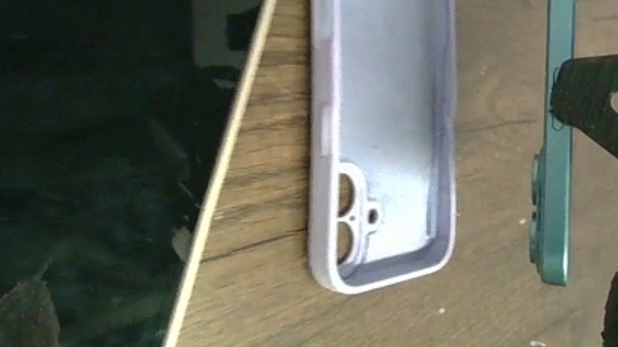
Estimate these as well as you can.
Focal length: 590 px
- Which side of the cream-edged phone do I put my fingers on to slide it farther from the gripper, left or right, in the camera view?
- right
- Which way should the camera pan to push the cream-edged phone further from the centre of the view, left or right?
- right
